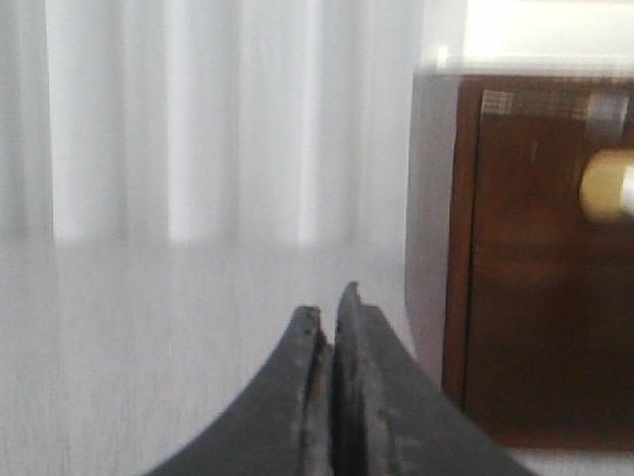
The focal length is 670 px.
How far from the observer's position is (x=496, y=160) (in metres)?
0.354

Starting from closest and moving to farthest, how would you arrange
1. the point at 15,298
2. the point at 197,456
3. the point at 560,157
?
the point at 197,456
the point at 560,157
the point at 15,298

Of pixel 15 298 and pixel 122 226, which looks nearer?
pixel 15 298

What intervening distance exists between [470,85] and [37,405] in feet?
1.084

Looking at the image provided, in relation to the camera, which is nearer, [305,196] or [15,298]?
[15,298]

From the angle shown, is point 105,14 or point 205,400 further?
point 105,14

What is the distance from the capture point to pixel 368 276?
70.9cm

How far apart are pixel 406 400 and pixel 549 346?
0.315 m

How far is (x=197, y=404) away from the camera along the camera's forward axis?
0.441 meters

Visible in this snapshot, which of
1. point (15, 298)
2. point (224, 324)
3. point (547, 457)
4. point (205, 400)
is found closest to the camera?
point (547, 457)

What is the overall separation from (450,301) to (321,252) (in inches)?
16.94

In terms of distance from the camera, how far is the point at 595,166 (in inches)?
13.78

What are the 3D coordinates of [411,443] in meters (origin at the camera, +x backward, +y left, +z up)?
(-0.076, -0.011, -0.023)

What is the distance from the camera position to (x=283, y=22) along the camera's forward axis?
0.751m

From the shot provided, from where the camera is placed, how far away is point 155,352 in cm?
51.7

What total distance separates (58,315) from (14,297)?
7.7cm

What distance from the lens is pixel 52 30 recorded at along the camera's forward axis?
75.8 cm

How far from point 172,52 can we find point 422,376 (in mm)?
727

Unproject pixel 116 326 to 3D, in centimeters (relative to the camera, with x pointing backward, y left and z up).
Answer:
(-56.9, 16.6, -7.2)

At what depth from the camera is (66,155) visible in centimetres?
80.2

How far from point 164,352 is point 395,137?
0.403 meters

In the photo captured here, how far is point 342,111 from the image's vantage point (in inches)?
30.82

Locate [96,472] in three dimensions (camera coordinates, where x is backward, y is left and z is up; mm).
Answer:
(-370, 117, -124)
